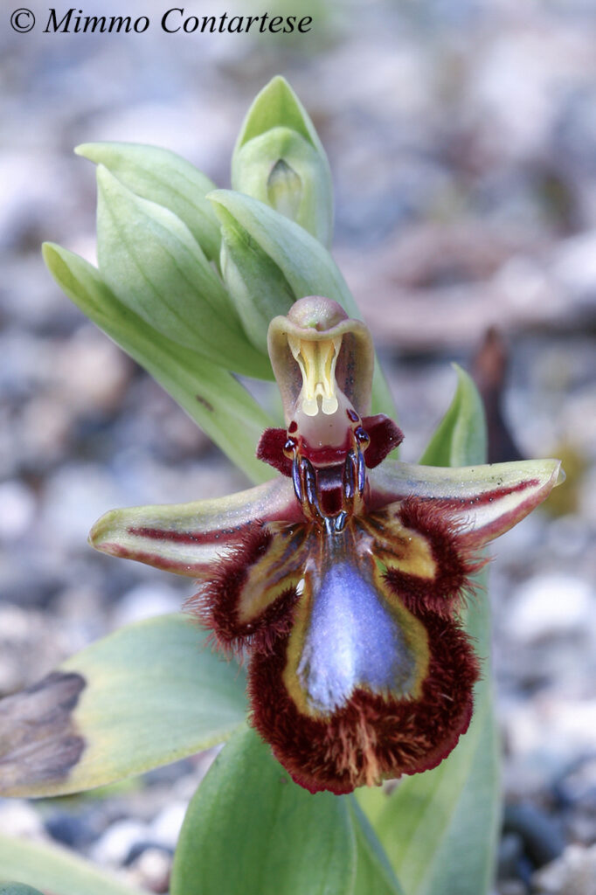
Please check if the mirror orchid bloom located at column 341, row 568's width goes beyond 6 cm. no
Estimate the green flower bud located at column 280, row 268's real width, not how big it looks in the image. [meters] 0.005 m
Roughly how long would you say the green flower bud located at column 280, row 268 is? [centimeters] 1.4 cm
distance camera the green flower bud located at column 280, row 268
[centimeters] 7.5 cm
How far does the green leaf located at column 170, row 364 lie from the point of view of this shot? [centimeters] 8.2 cm
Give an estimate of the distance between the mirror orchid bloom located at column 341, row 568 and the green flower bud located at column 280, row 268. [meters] 0.016 m
